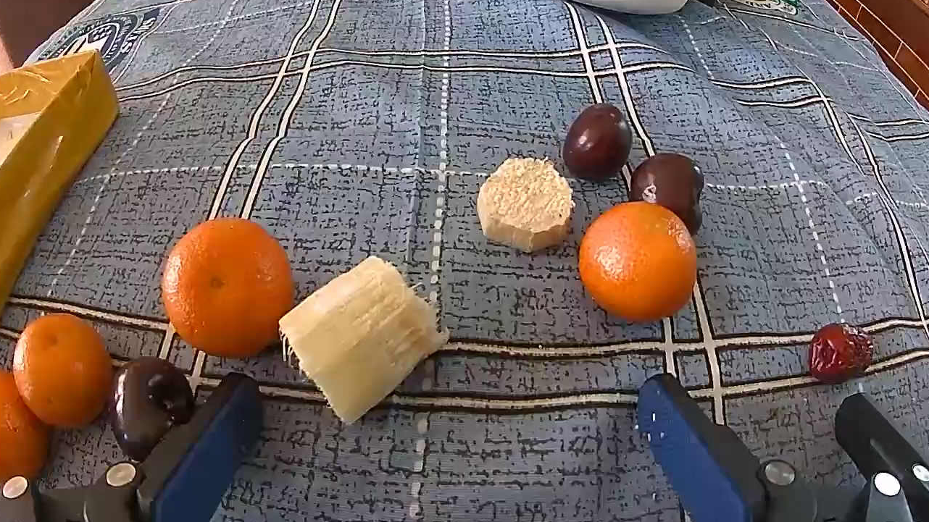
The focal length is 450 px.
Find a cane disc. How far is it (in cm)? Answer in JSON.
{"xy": [526, 204], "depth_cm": 13.2}
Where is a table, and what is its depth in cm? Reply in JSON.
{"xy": [425, 64], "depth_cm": 20.3}
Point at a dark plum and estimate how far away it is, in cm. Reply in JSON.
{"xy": [151, 405], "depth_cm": 8.8}
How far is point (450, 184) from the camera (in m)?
0.156
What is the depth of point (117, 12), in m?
0.296
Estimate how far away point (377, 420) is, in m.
0.107
